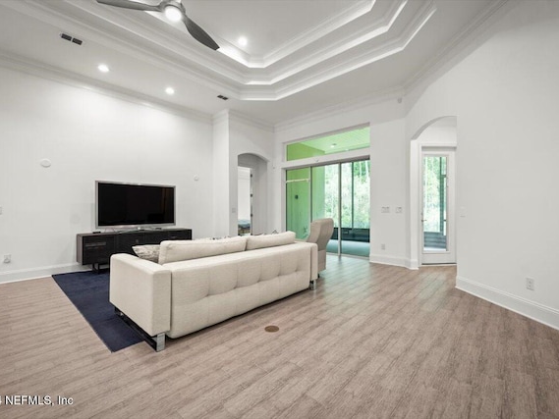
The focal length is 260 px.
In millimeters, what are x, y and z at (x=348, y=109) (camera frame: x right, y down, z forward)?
(1616, -2360, 6074)

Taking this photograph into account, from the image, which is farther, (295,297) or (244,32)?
(244,32)

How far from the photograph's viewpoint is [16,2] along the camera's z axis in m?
3.16

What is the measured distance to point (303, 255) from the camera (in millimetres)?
3446

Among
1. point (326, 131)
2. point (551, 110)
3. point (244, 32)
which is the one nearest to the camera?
point (551, 110)

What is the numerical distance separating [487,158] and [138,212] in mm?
5945

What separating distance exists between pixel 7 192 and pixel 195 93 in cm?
362

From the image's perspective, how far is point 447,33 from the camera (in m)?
3.68

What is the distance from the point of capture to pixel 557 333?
7.94 feet

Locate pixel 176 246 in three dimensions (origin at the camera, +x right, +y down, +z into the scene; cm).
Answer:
(-96, 35, 238)

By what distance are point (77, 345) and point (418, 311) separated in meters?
3.37

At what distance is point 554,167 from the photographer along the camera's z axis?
2.59m

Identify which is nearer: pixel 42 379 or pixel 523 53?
pixel 42 379

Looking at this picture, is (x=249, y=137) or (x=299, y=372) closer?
(x=299, y=372)

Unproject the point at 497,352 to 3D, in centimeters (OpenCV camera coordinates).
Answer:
(177, 116, 209)

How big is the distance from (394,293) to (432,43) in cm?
376

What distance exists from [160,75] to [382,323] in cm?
531

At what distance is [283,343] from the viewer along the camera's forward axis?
87.7 inches

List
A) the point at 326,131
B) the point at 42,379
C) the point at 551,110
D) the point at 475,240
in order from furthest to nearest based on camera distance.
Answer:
the point at 326,131, the point at 475,240, the point at 551,110, the point at 42,379

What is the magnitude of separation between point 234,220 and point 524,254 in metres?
5.40

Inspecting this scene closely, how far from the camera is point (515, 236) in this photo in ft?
9.70

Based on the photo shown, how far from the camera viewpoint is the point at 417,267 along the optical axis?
16.2 feet

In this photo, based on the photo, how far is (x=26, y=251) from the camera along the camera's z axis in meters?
4.19
